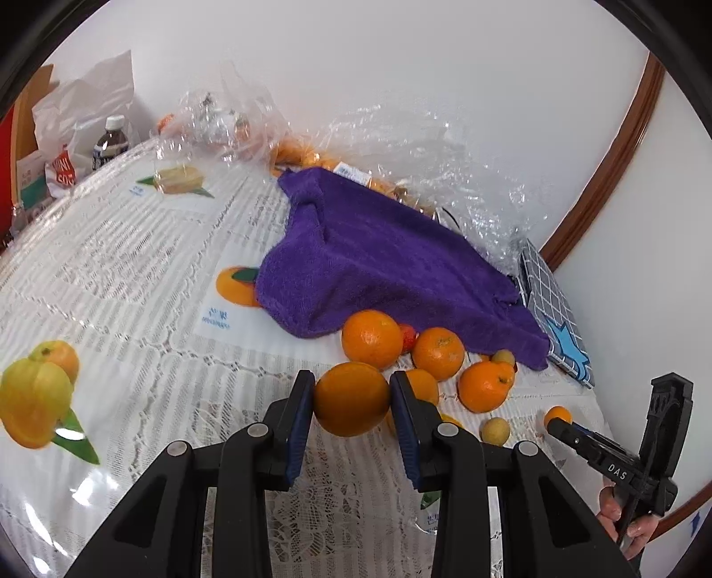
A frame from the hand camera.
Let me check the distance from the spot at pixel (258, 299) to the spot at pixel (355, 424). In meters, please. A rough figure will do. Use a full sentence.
The distance separating the spot at pixel (258, 299) and the spot at pixel (355, 424) is roughly 0.10 m.
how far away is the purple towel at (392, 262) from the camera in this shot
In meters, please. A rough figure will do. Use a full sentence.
The distance between the camera and the purple towel at (392, 262) comes out to 0.29 m.
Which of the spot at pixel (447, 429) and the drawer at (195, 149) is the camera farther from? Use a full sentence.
No drawer in view, so I can't say.
